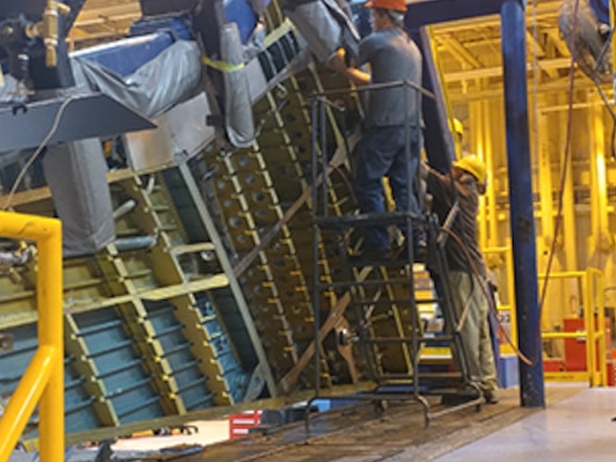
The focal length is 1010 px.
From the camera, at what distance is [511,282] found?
897cm

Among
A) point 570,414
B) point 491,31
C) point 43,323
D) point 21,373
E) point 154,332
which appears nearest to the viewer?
point 43,323

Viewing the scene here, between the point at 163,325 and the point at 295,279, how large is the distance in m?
1.63

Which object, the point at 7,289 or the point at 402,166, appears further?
the point at 402,166

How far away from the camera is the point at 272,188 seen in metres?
8.02

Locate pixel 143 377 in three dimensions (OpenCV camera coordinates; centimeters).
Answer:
(-113, 101, 695)

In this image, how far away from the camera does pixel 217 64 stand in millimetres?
5792

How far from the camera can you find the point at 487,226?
2077cm

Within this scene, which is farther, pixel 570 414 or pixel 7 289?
pixel 570 414

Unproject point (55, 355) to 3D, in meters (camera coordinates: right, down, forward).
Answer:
(-0.68, 0.34, 2.71)

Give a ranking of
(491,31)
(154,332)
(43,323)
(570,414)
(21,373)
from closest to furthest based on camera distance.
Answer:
(43,323) < (21,373) < (154,332) < (570,414) < (491,31)

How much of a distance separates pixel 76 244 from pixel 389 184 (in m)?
3.68

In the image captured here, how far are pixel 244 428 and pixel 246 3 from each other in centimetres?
772

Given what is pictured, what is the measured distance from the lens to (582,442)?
6.53 m

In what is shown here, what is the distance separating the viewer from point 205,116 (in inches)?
258

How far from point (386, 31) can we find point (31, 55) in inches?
202

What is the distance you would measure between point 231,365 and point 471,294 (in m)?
2.54

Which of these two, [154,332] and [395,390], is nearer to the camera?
[154,332]

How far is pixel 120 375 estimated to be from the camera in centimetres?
675

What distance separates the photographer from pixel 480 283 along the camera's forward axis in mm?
9125

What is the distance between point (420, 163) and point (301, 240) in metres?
1.19

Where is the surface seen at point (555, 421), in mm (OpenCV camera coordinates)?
(1889, 1458, 7797)

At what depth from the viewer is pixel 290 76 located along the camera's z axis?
25.8 ft
